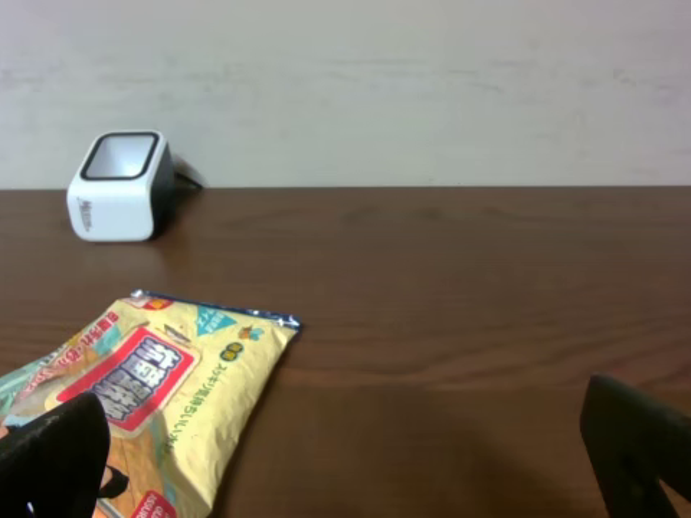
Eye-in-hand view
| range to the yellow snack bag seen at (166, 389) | 27 cm |
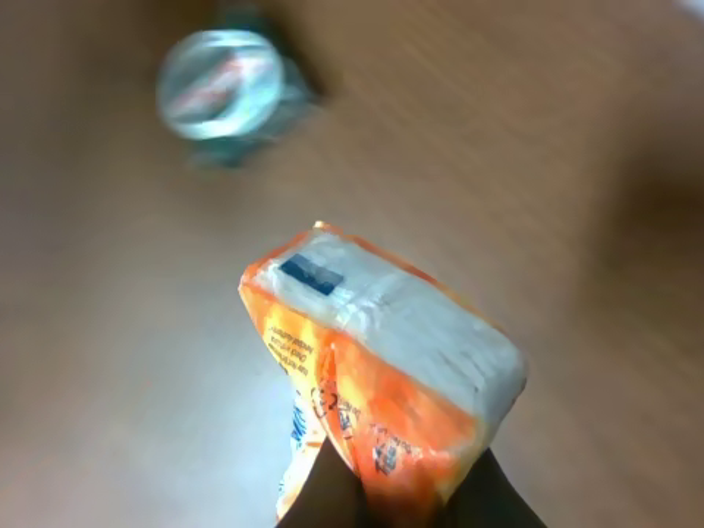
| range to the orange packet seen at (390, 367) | 7 cm |
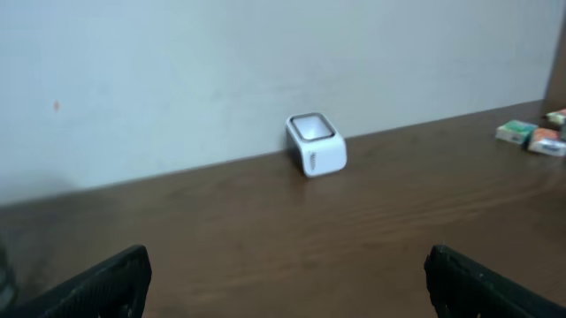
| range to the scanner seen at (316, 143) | 52 cm |
